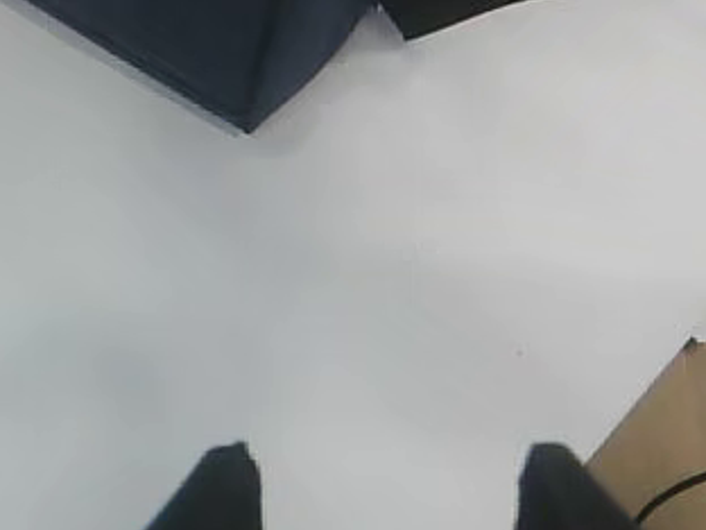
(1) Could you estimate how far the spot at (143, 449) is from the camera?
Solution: approximately 0.380 metres
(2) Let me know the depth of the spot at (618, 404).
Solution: approximately 0.400 metres
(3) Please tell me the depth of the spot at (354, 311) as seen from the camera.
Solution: approximately 0.408 metres
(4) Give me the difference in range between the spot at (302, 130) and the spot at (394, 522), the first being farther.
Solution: approximately 0.065 metres
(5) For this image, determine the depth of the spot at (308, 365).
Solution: approximately 0.397 metres
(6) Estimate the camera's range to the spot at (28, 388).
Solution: approximately 0.386 metres
